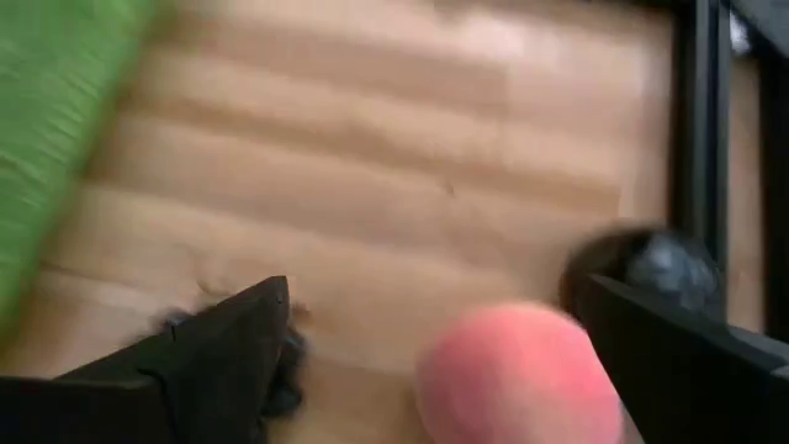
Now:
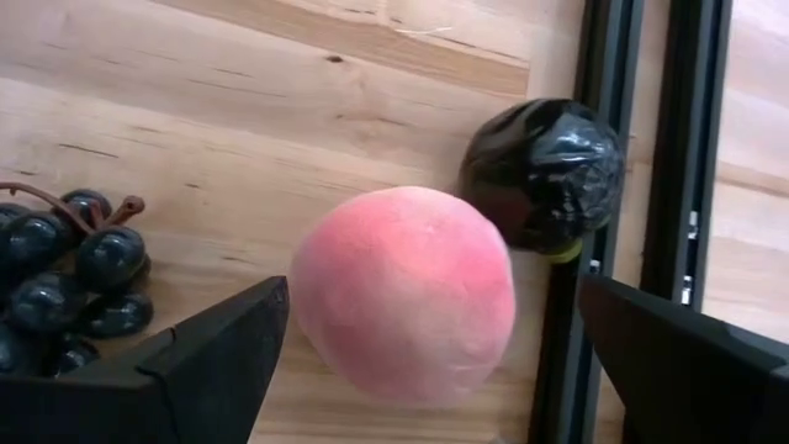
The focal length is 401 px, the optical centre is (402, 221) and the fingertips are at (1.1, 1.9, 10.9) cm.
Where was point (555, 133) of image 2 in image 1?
[649, 256]
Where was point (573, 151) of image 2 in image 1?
[667, 271]
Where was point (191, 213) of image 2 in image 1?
[341, 320]
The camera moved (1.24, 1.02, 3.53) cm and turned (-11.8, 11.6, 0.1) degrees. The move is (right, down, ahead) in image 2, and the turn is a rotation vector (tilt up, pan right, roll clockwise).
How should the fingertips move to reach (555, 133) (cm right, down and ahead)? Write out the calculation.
Same point in image 1: (649, 256)
Lens distortion: small
Without the rotation = (649, 256) rotated by (11.8, -11.6, -0.1) degrees = (549, 173)
Shift in y = 173 - 133 = 40 px
Pixels from centre = 173 - 221 = -48 px
Depth = (focal length × move down - pixels from centre × move ahead) / shift = (401 × 1.02 - (-48) × 3.53) / 40 = (409.02 - (-169.44)) / 40 = 578.46 / 40 = 14.5 cm
Right of the camera = (x - centre x) × depth / focal length = (555 - 402) × 14.5 / 401 = 5.5 cm
Down from the camera = (y - centre y) × depth / focal length = (133 - 221) × 14.5 / 401 = -3.2 cm
Offset = (right, down, depth) - fingertips = (5.5, -3.2, 14.5) - (1.1, 1.9, 10.9) = (4.4, -5.1, 3.6) cm
Is that point where the fingertips would close? no
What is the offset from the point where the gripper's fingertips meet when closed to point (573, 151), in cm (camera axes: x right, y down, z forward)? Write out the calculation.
Same point in image 1: (667, 271)
Lens distortion: small
Without the rotation = (667, 271) rotated by (11.8, -11.6, -0.1) degrees = (562, 187)
Shift in y = 187 - 151 = 36 px
Pixels from centre = 187 - 221 = -34 px
Depth = (focal length × move down - pixels from centre × move ahead) / shift = (401 × 1.02 - (-34) × 3.53) / 36 = (409.02 - (-120.02)) / 36 = 529.04 / 36 = 14.7 cm
Right of the camera = (x - centre x) × depth / focal length = (573 - 402) × 14.7 / 401 = 6.3 cm
Down from the camera = (y - centre y) × depth / focal length = (151 - 221) × 14.7 / 401 = -2.6 cm
Offset = (right, down, depth) - fingertips = (6.3, -2.6, 14.7) - (1.1, 1.9, 10.9) = (5.2, -4.5, 3.8) cm
Is that point where the fingertips would close? no
